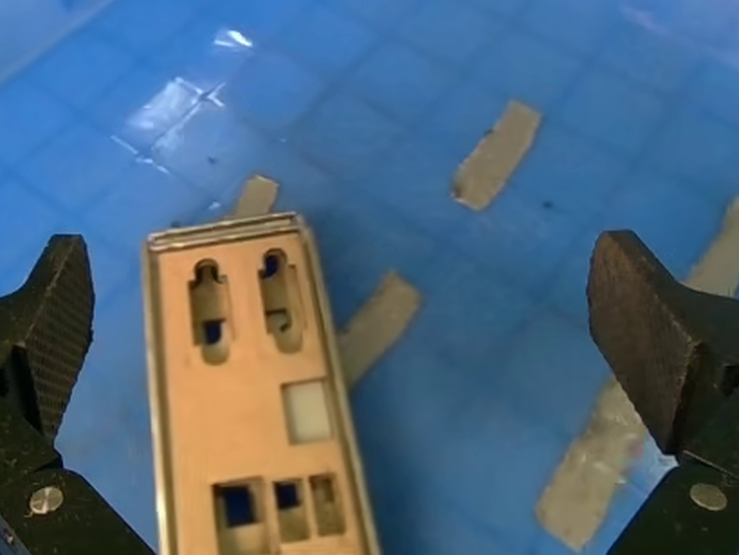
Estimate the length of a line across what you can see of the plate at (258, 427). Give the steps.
True size ≈ 4.9 cm
Opposite edges: (151, 408), (344, 387)
Size in pixels = sqrt((344 - 151)^2 + (408 - 387)^2) = 194 px
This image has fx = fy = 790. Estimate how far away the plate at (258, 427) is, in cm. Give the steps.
Distance from the camera = focal length * true size / size in pixels = 790 * 4.9 / 194 = 20.0 cm
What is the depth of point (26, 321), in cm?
12.2
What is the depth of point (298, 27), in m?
0.305
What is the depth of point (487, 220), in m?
0.245
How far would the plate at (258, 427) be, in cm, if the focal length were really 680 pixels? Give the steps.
Distance from the camera = focal length * true size / size in pixels = 680 * 4.9 / 194 = 17.2 cm
